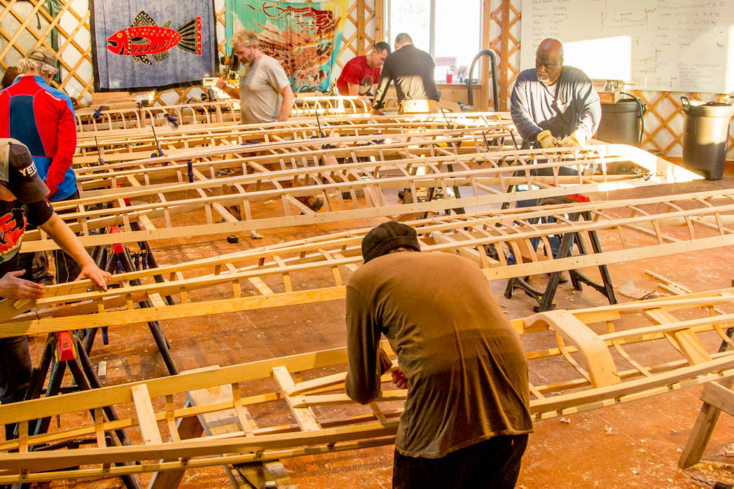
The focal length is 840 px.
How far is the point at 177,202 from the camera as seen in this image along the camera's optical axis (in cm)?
407

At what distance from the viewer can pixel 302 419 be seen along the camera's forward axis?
2.21 meters

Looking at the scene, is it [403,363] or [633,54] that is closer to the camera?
[403,363]

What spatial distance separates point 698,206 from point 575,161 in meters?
2.73

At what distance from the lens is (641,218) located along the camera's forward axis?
3.77m

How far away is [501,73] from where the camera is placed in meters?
10.0

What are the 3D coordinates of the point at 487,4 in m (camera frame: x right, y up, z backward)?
(1.44, 2.87, -9.79)

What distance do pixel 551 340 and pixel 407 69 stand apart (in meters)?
3.49

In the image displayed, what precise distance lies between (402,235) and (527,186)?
3.01 metres

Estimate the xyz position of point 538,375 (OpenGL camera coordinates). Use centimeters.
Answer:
(81, -61, -404)

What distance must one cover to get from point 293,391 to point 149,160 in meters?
3.10

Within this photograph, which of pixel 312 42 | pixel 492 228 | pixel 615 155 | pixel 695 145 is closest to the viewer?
pixel 492 228

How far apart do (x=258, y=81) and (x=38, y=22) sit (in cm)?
336

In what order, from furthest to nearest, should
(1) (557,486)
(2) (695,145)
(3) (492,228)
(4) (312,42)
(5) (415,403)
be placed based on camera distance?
(4) (312,42) → (2) (695,145) → (3) (492,228) → (1) (557,486) → (5) (415,403)

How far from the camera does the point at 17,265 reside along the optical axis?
10.5ft

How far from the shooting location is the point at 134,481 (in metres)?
2.97

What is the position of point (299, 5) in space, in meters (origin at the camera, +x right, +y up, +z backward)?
(-0.79, 2.81, -9.64)

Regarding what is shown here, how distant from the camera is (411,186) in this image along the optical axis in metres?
4.51

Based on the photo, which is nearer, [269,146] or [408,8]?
[269,146]

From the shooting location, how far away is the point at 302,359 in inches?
98.2

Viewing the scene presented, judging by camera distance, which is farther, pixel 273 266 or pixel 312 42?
pixel 312 42

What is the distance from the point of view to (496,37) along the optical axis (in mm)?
9951

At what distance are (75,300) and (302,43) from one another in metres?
7.27
